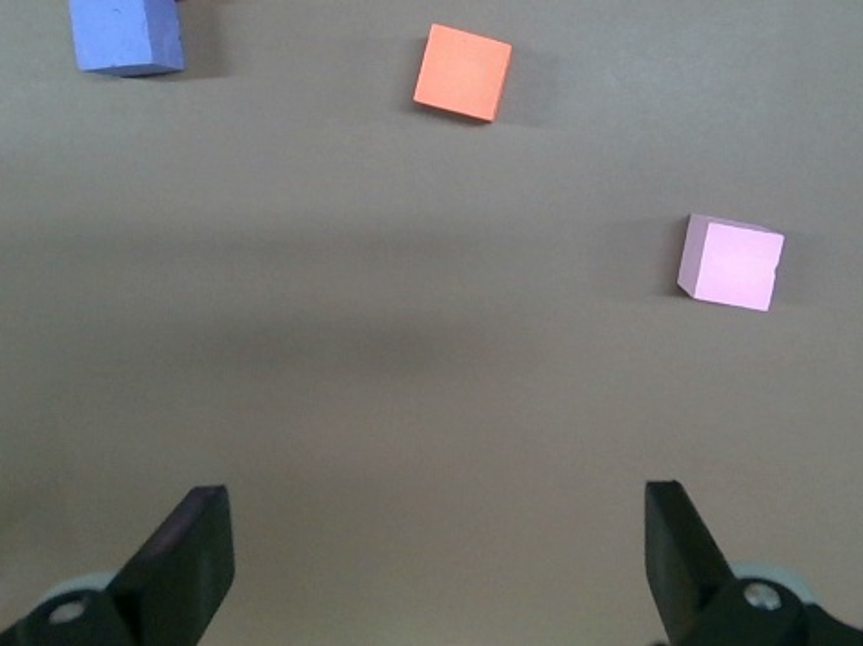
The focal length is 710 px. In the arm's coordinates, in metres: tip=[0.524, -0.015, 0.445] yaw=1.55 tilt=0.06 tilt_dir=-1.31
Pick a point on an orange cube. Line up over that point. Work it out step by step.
Orange cube: at (465, 64)
Where the gripper would land: (499, 236)
Gap right in the image ~ -0.024 m
Gap up in the image ~ 0.139 m
Image right, in the arm's axes = (cos(yaw), sin(yaw)) = (cos(1.55), sin(1.55)) = (0.021, 1.000)
Image up, in the arm's axes = (-sin(yaw), cos(yaw)) = (-1.000, 0.021)
Move = gap right * image right + gap up * image up = -0.024 * (0.021, 1.000) + 0.139 * (-1.000, 0.021) = (-0.140, -0.021) m
New position = tip + move = (0.524, -0.015) + (-0.140, -0.021) = (0.384, -0.036) m
Length of the move = sqrt((-0.140)**2 + (-0.021)**2) = 0.142 m
Lined up before the move (within 0.02 m)? 0.142 >= 0.02, so no
